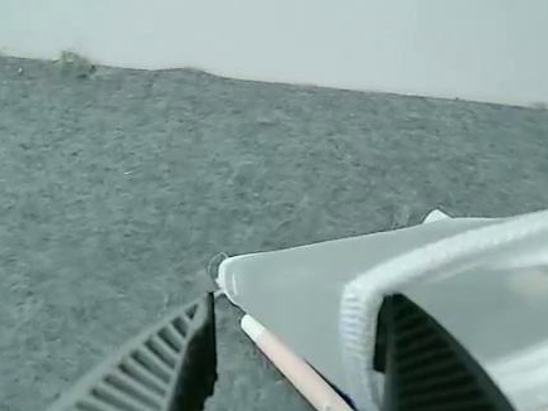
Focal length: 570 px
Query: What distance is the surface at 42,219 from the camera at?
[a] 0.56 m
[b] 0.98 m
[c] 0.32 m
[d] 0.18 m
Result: [c] 0.32 m
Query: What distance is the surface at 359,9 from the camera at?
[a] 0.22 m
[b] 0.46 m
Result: [b] 0.46 m
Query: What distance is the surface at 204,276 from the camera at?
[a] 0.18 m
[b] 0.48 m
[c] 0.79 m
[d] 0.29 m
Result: [d] 0.29 m
